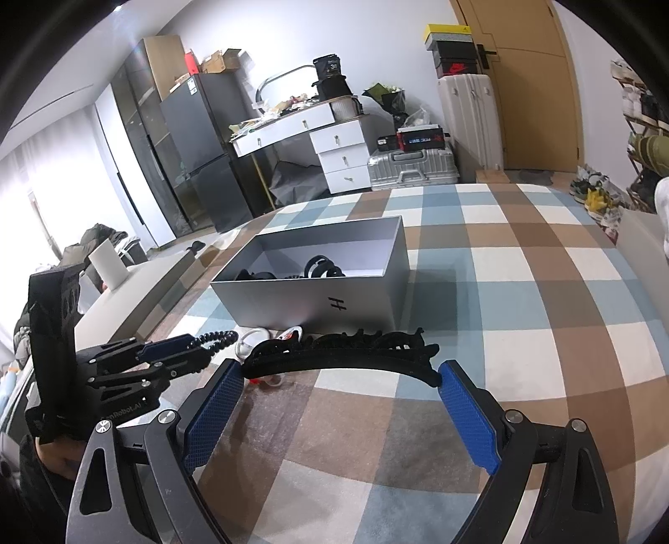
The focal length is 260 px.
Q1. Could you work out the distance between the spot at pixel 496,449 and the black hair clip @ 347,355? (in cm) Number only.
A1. 7.3

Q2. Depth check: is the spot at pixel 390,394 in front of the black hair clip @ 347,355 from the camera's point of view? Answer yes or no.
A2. no

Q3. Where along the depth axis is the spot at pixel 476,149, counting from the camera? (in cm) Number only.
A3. 116.5

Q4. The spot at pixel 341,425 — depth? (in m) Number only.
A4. 0.160

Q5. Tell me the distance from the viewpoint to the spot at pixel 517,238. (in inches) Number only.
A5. 10.2

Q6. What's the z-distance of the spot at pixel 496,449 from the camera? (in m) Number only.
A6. 0.056

